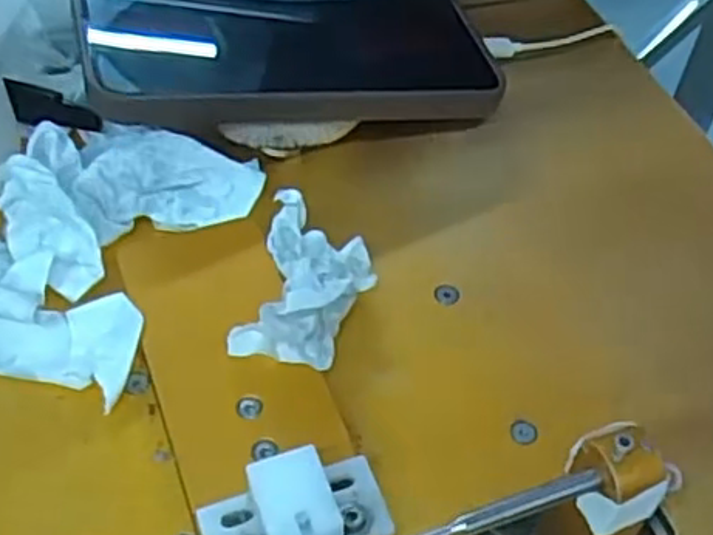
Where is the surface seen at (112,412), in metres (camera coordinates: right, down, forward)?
(-0.076, 0.045, 0.289)

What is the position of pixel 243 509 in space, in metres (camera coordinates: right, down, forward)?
(-0.032, 0.068, 0.257)

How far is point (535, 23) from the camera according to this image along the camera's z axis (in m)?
0.448

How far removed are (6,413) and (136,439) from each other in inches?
1.70

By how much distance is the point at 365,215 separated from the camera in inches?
13.53

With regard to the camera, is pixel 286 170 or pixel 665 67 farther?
pixel 665 67

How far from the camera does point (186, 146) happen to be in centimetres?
33.2

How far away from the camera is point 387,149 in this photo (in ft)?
1.228

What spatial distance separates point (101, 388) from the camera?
0.290m

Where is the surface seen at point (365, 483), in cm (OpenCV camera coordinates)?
(0.3, 6.2, 26.3)

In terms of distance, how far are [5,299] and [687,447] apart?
0.220 metres

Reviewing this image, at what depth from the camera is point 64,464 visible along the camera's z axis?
280mm

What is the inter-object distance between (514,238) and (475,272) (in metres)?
0.023

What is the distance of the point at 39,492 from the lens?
10.81 inches

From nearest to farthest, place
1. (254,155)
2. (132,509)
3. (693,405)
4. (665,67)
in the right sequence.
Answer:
(132,509) → (693,405) → (254,155) → (665,67)

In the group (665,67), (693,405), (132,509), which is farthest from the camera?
(665,67)

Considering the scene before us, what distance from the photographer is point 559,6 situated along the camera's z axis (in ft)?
1.466

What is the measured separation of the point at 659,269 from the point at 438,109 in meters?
0.105

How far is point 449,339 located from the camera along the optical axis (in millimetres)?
315

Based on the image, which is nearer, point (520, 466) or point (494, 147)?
point (520, 466)

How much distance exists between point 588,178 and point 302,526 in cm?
20.5

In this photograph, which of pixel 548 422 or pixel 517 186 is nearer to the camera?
pixel 548 422

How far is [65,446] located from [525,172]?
20.4 cm
